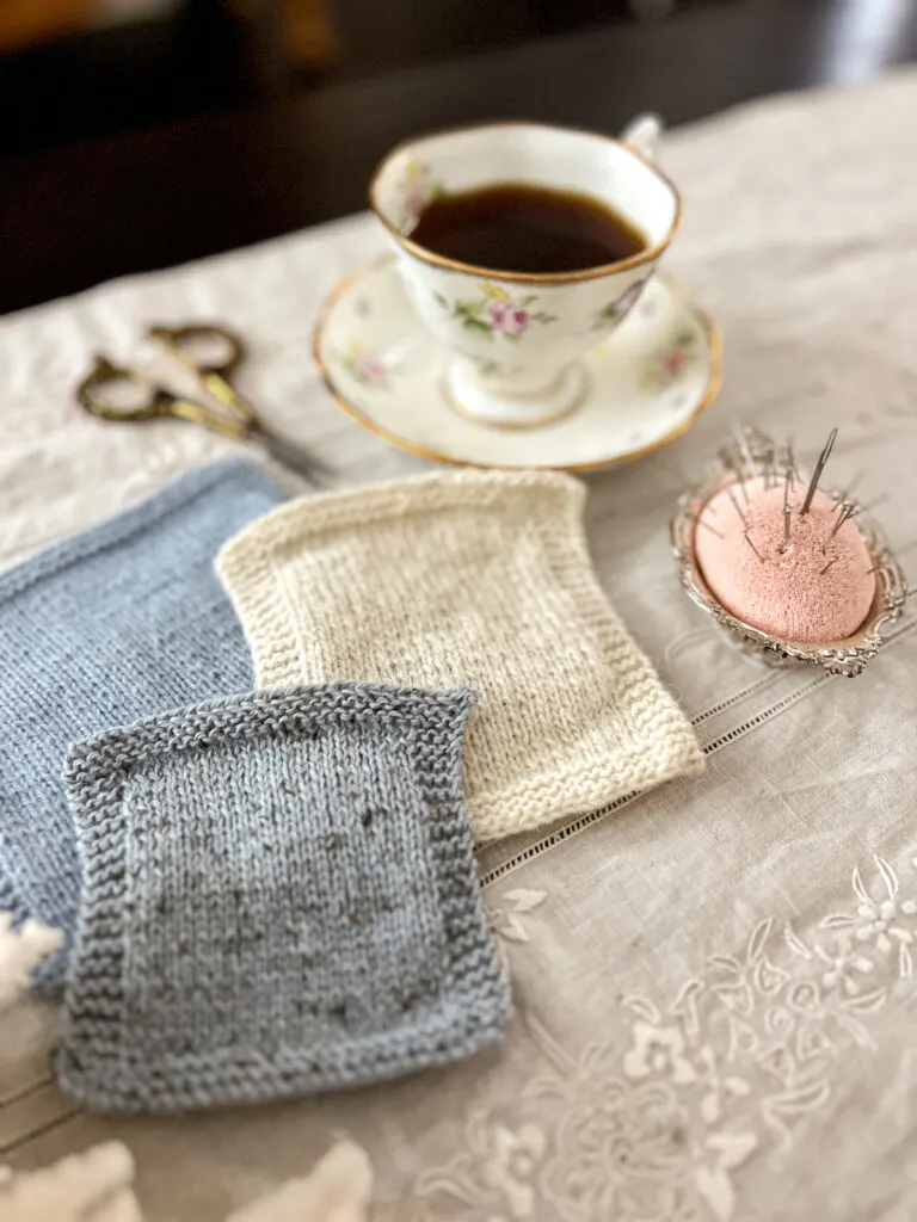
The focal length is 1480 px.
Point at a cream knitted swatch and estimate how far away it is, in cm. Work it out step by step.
Pixel: (466, 628)
Opposite edges: (268, 514), (697, 767)
Apparent span = √((697 − 268)² + (767 − 514)²) = 498 px
True span ≈ 14.1 cm
Depth = focal length × true span / apparent span = 1480 × 14.1 / 498 = 41.9 cm
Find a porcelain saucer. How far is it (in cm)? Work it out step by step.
Pixel: (586, 438)
Opposite edges: (318, 364), (718, 390)
Apparent span = √((718 − 318)² + (390 − 364)²) = 401 px
True span ≈ 13.7 cm
Depth = focal length × true span / apparent span = 1480 × 13.7 / 401 = 50.6 cm
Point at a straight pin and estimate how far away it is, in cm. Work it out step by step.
Pixel: (818, 471)
Opposite edges: (801, 517), (835, 429)
Apparent span = √((835 − 801)² + (517 − 429)²) = 94 px
True span ≈ 2.7 cm
Depth = focal length × true span / apparent span = 1480 × 2.7 / 94 = 42.5 cm
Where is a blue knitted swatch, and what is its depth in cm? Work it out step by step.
Pixel: (274, 900)
Opposite edges: (61, 1079), (472, 702)
Apparent span = √((472 − 61)² + (1079 − 702)²) = 558 px
True span ≈ 13.7 cm
Depth = focal length × true span / apparent span = 1480 × 13.7 / 558 = 36.3 cm
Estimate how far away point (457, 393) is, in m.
0.50
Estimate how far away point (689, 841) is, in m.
0.39
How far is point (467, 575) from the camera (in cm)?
43.4
